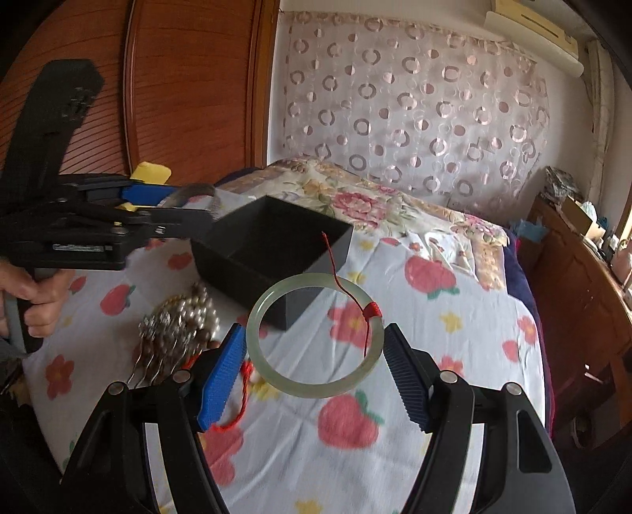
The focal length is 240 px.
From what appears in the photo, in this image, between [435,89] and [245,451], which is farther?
[435,89]

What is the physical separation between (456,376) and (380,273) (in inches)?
9.09

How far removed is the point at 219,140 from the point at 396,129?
1.368 metres

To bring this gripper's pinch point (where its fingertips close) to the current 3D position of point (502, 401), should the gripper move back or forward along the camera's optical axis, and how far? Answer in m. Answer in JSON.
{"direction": "back", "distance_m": 0.074}

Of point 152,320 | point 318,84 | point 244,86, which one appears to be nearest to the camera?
point 152,320

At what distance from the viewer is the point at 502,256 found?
857 mm

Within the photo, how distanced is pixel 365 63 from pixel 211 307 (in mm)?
2093

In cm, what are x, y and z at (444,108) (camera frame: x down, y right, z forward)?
(-119.8, 98.4, 137.3)

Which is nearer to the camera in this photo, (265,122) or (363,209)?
(363,209)

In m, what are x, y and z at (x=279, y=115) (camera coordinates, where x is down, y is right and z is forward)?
(-1.418, -0.329, 1.956)

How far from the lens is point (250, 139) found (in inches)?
47.96

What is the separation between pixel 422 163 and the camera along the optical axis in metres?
1.716

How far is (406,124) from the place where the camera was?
158.8cm

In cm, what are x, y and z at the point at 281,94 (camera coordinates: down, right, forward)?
(-157.9, -30.4, 182.3)

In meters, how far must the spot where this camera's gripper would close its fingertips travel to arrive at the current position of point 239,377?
0.097

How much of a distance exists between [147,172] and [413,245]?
0.926 metres

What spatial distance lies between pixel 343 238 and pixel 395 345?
0.542ft

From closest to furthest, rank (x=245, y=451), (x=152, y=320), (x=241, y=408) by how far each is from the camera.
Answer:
(x=245, y=451) < (x=241, y=408) < (x=152, y=320)

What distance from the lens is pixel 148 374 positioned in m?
0.159

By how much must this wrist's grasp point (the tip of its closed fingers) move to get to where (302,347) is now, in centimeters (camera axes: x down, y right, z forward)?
(3.5, -1.2, 7.9)

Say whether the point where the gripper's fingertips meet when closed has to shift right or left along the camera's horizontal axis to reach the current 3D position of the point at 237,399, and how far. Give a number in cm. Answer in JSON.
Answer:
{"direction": "left", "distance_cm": 6.2}

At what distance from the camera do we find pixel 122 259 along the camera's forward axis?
8.9 centimetres

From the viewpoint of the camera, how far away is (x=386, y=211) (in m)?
1.069

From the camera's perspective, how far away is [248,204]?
0.286 m

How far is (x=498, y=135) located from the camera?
126.2 centimetres

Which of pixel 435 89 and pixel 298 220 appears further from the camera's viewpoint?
pixel 435 89

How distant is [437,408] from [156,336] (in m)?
0.209
